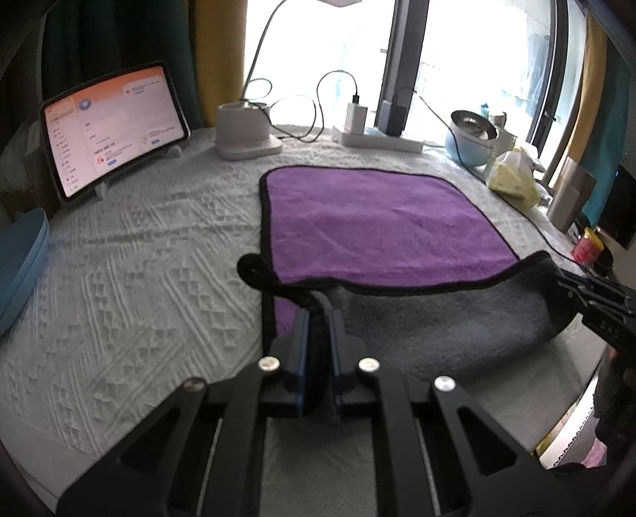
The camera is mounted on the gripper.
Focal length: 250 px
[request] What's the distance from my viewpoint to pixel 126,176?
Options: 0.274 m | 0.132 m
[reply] 0.274 m
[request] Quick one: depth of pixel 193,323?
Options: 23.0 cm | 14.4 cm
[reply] 14.4 cm
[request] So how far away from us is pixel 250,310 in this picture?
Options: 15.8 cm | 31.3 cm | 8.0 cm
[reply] 15.8 cm
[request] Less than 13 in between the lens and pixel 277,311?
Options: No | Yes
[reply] Yes
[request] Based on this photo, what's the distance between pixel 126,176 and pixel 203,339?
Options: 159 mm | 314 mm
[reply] 314 mm
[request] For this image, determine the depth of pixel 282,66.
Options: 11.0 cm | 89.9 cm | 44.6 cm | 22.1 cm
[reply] 44.6 cm
